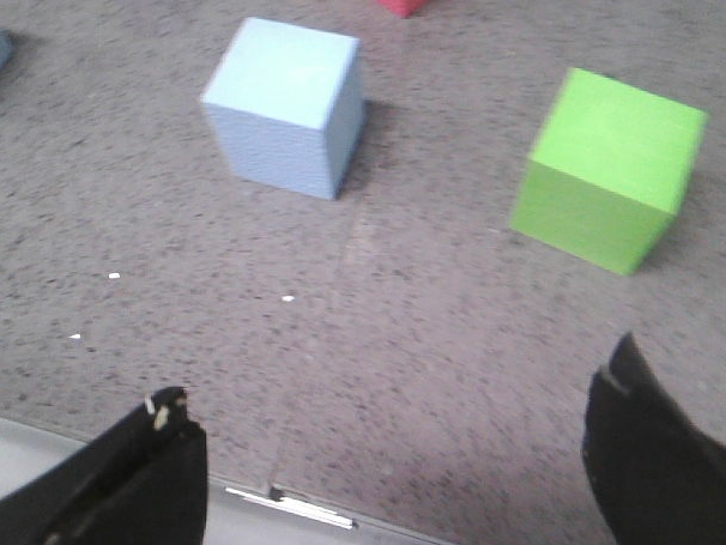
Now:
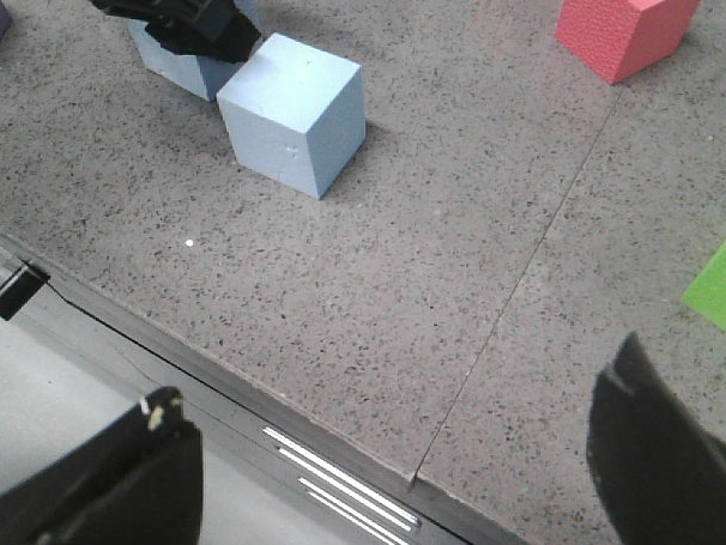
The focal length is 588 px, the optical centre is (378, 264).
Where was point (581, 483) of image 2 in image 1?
[443, 445]
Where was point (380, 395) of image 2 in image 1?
[216, 410]
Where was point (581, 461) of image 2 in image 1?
[438, 421]
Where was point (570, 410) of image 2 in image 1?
[420, 370]
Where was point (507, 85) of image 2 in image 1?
hidden
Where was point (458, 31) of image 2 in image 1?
out of view
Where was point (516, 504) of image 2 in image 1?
[382, 488]
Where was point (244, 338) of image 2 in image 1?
[45, 390]
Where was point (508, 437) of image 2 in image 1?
[362, 417]
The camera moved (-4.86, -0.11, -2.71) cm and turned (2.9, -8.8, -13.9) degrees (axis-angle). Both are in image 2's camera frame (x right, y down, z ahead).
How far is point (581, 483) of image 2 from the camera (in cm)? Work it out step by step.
In image 1: (443, 445)
Lens distortion: small
Without the rotation = (443, 445) rotated by (-2.9, 8.8, 13.9) degrees = (486, 505)
Disparity in x = 486 - 581 = -95 px
Pixels from centre = 486 - 378 = 108 px
Depth = (focal length × move right - pixels from centre × move ahead) / disparity = (588 × (-4.86) - 108 × (-2.71)) / (-95) = (-2857.68 - (-292.68)) / (-95) = -2565 / (-95) = 27.0 cm
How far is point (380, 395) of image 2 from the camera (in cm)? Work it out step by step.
In image 1: (216, 410)
Lens distortion: small
Without the rotation = (216, 410) rotated by (-2.9, 8.8, 13.9) degrees = (275, 404)
Disparity in x = 275 - 380 = -105 px
Pixels from centre = 275 - 378 = -103 px
Depth = (focal length × move right - pixels from centre × move ahead) / disparity = (588 × (-4.86) - (-103) × (-2.71)) / (-105) = (-2857.68 - 279.13) / (-105) = -3136.81 / (-105) = 29.9 cm
